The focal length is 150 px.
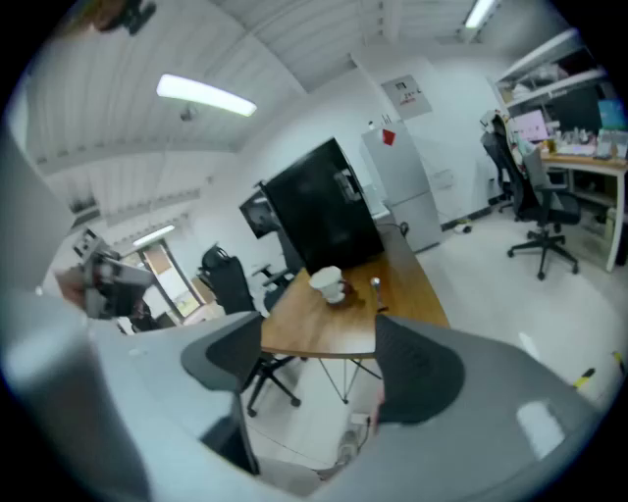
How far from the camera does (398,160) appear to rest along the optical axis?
1317 millimetres

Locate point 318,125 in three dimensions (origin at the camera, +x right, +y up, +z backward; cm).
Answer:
(3.4, 178.6, -184.3)

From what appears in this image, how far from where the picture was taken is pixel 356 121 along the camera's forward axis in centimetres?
164.8

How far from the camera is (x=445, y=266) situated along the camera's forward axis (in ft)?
3.919

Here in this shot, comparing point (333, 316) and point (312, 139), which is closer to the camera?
point (333, 316)

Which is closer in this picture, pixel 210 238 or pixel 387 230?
pixel 387 230

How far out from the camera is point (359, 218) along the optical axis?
538 millimetres

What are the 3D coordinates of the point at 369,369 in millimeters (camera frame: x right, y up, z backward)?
(341, -792, -750)

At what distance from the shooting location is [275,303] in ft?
4.346

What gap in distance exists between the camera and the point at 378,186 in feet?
5.648

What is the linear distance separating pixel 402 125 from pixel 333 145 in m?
1.430

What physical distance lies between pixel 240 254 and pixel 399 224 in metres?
3.479

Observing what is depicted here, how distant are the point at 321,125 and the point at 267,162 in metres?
1.106

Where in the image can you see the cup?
(328,282)

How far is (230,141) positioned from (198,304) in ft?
16.183

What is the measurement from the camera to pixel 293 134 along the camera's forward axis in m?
2.010

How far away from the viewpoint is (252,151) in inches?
92.51

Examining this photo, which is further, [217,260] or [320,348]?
[217,260]
